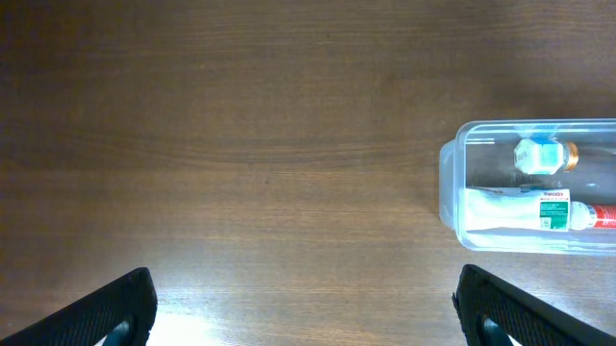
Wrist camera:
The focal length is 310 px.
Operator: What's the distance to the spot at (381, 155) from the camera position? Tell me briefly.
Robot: It's 426 mm away.
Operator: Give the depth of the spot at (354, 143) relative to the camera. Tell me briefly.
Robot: The spot at (354, 143) sits about 430 mm away.
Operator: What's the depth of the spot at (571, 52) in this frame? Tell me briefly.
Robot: About 404 mm.
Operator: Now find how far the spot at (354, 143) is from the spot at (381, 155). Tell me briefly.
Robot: Just about 40 mm.
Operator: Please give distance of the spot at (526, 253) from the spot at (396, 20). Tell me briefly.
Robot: Straight line: 356 mm.
